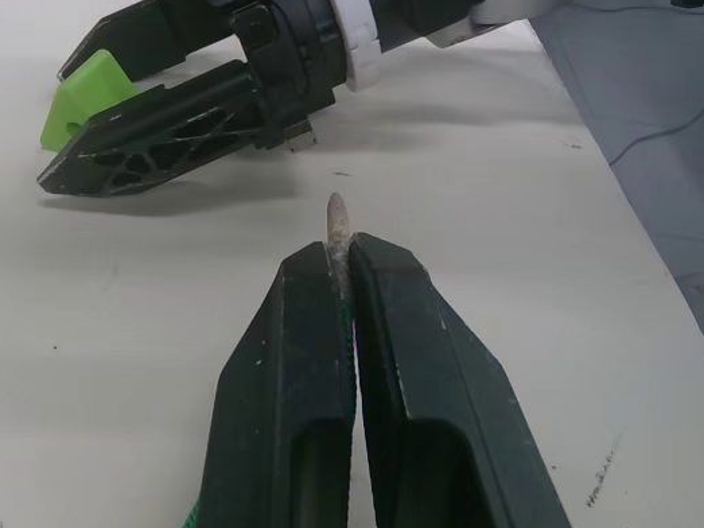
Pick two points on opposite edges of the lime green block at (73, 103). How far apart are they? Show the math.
Physical size ≈ 3.4 cm
Edges: (43, 126), (121, 69)
Size in the image = √((121 - 43)² + (126 - 69)²) = 97 px
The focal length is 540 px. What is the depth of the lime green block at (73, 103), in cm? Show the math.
Distance from the camera = focal length × physical size / size in the image = 540 × 3.4 / 97 = 18.9 cm
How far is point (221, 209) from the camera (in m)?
0.175
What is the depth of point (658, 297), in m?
0.159
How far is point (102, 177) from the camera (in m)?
0.169
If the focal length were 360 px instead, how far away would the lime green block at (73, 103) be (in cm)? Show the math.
Distance from the camera = focal length × physical size / size in the image = 360 × 3.4 / 97 = 12.6 cm
